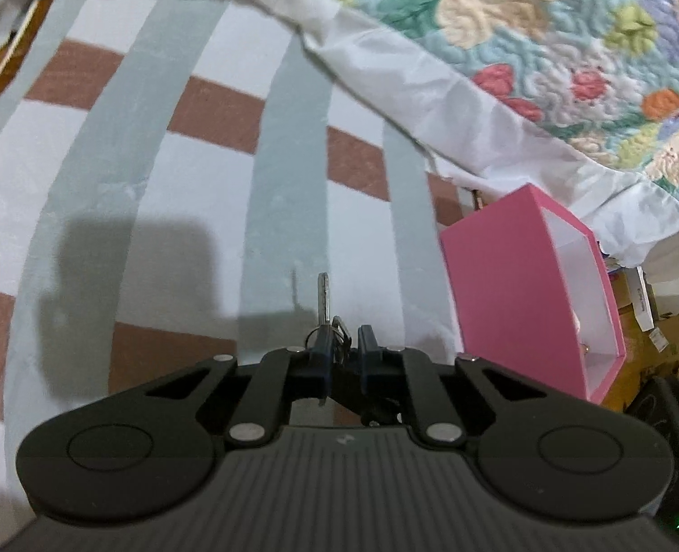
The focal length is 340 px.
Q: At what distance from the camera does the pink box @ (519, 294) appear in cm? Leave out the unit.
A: 25.6
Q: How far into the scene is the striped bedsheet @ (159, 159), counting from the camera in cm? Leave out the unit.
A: 19.2
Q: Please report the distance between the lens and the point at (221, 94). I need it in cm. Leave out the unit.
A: 23.5
